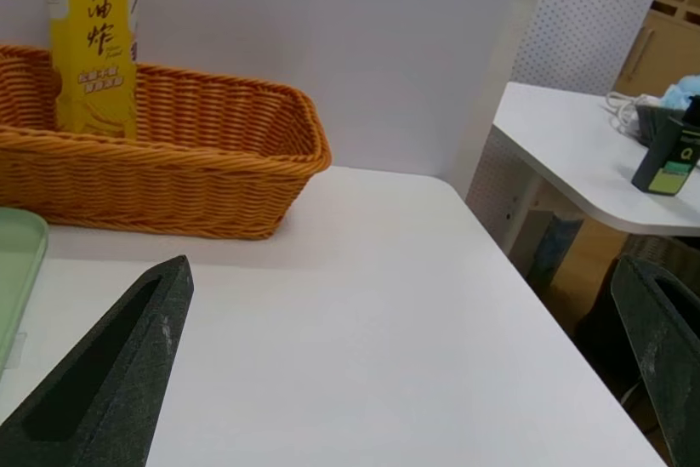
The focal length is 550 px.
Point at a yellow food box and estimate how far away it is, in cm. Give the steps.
Location: (93, 11)
Endpoints: (52, 62), (134, 62)
Apparent size = 134 - 52 = 82 px
Real size: about 5.7 cm
Distance = focal length * real size / apparent size = 550 * 5.7 / 82 = 38.2 cm
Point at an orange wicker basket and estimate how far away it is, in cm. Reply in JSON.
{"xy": [214, 168], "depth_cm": 39.5}
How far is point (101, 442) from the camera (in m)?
0.07
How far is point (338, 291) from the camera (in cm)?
43.7
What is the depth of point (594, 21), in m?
1.25
